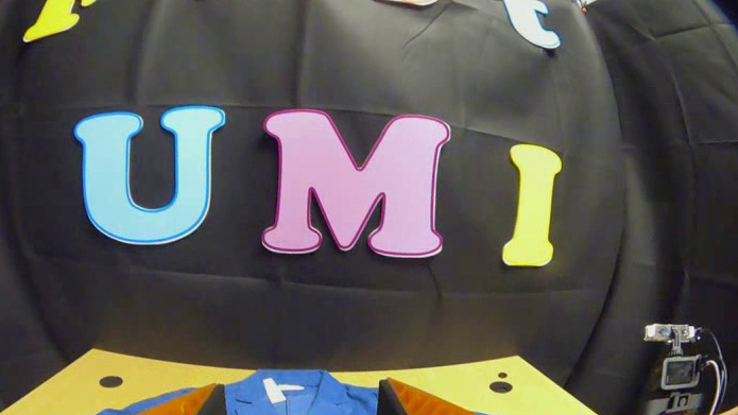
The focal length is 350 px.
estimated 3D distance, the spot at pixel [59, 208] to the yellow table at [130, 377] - 459 mm
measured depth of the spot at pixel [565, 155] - 708 mm
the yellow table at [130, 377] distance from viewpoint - 488 mm
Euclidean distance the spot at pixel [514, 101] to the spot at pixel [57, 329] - 1270 mm
